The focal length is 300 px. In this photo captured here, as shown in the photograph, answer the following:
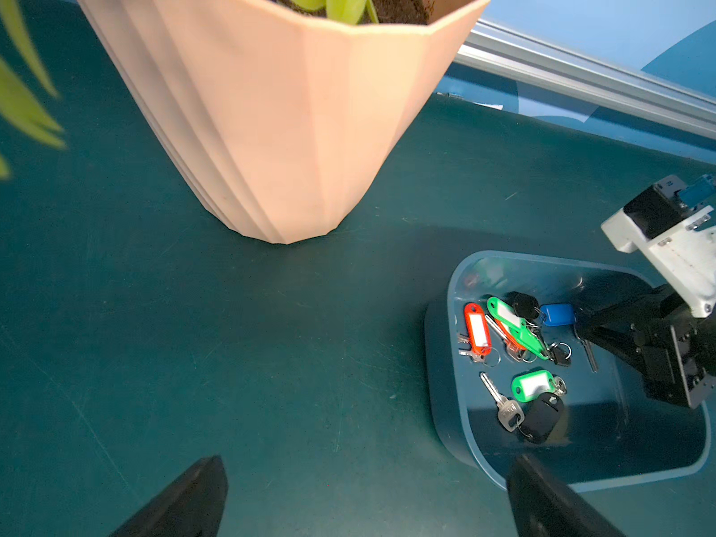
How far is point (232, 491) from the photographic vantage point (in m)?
0.20

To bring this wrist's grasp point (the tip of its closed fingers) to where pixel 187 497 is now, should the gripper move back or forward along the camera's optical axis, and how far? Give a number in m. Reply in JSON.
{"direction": "back", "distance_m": 0.021}

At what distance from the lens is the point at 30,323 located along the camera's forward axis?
203 mm

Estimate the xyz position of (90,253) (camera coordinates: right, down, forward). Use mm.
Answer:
(-195, -10, 227)

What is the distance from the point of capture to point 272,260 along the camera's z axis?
0.842ft

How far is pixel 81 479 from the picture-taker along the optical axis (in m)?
0.18

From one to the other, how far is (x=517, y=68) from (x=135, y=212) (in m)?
0.42

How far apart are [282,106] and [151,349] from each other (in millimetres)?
186

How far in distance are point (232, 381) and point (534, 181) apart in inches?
15.25

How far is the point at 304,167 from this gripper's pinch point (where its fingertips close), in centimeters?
12.4

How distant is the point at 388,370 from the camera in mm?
249

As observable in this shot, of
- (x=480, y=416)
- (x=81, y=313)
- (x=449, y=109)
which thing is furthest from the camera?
(x=449, y=109)

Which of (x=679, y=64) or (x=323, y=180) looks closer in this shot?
(x=323, y=180)

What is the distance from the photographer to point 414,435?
237 mm

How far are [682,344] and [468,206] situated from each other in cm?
20.2

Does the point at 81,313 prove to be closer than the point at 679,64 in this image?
Yes

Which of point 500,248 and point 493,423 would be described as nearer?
point 493,423

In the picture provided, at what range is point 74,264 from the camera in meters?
0.22

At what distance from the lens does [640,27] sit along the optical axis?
0.35 metres

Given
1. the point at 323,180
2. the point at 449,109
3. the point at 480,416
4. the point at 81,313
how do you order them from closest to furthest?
the point at 323,180 → the point at 81,313 → the point at 480,416 → the point at 449,109

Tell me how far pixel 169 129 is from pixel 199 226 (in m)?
0.12

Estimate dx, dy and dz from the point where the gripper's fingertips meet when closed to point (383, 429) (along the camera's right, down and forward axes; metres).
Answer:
(0.017, 0.065, 0.140)

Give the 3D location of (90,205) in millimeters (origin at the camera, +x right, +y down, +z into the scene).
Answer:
(-203, -45, 238)

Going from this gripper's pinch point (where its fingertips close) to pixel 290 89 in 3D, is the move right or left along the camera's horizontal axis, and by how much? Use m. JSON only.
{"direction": "left", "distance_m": 0.028}

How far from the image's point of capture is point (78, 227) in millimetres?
231

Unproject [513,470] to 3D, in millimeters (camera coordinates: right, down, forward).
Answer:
(45, 54, 83)

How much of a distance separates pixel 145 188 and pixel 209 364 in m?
0.14
